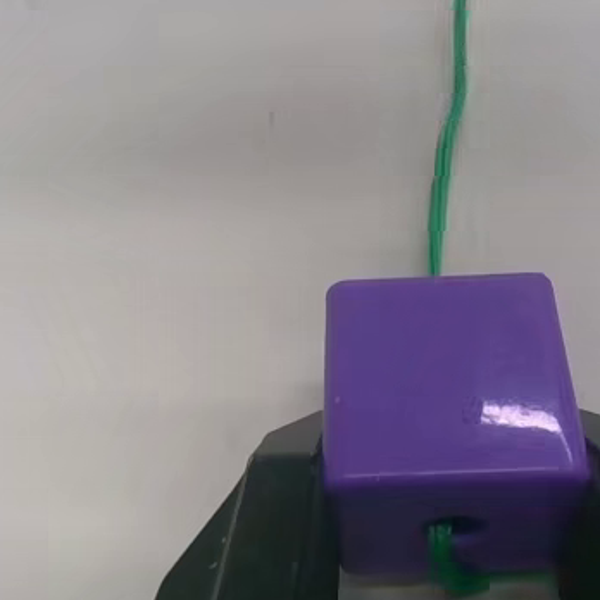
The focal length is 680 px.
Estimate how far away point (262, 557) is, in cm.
6.4
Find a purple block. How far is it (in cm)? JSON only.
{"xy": [454, 425], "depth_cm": 7.5}
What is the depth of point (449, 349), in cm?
8.0
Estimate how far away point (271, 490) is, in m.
0.07
